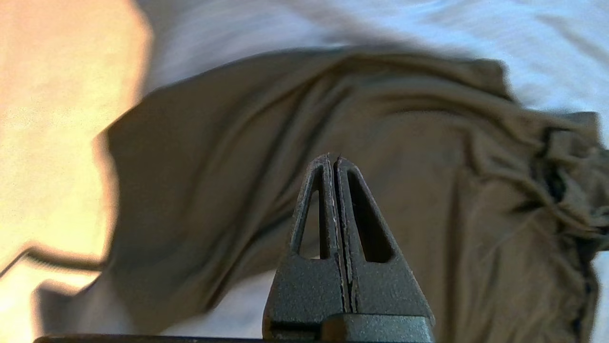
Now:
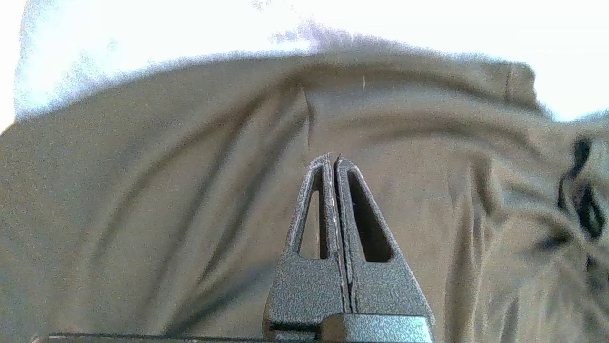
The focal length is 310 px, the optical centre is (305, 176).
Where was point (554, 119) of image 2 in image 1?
[523, 108]
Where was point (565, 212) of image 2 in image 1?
[537, 182]
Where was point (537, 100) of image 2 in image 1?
[508, 90]
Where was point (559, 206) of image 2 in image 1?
[532, 176]
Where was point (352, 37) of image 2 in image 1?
[373, 40]
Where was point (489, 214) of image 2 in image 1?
[476, 175]
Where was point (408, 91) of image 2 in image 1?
[413, 79]
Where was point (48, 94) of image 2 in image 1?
[176, 71]
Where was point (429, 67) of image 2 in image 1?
[428, 63]
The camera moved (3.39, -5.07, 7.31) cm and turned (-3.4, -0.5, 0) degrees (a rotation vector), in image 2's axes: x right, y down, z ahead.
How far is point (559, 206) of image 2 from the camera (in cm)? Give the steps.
Same point in image 1: (532, 176)
Lens distortion: small
Without the rotation = (532, 176) rotated by (3.4, 0.5, 0) degrees = (537, 158)
Disparity in y = 158 − 206 = -48 px
Pixels from centre = 158 − 176 = -18 px
Depth = (focal length × move down − pixels from centre × move ahead) / disparity = (310 × (-5.07) − (-18) × 7.31) / (-48) = (-1571.7 − (-131.58)) / (-48) = -1440.12 / (-48) = 30.0 cm
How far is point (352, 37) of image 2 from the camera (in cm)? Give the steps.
Same point in image 1: (373, 40)
Lens distortion: small
Without the rotation = (373, 40) rotated by (3.4, 0.5, 0) degrees = (378, 17)
Disparity in x = 378 − 352 = 26 px
Pixels from centre = 378 − 305 = 73 px
Depth = (focal length × move right − pixels from centre × move ahead) / disparity = (310 × 3.39 − 73 × 7.31) / 26 = (1050.9 − 533.63) / 26 = 517.27 / 26 = 19.9 cm
